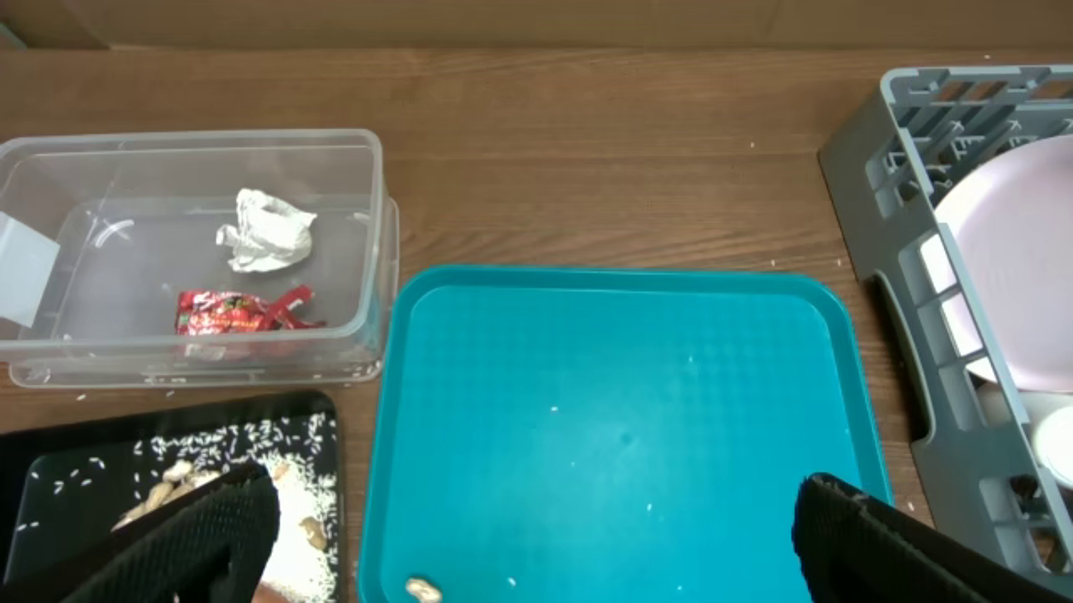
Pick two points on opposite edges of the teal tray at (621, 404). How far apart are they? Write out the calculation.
Real size ~ 41.1 cm
Opposite edges: (376, 434), (876, 434)
Apparent size = 876 - 376 = 500 px
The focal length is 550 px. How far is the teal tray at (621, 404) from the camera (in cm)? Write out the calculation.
Depth = focal length * real size / apparent size = 550 * 41.1 / 500 = 45.2 cm
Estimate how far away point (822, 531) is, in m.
0.087
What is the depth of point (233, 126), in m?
0.585
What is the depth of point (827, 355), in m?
0.487
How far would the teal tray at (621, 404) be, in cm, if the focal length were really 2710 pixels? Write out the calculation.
Depth = focal length * real size / apparent size = 2710 * 41.1 / 500 = 222.8 cm
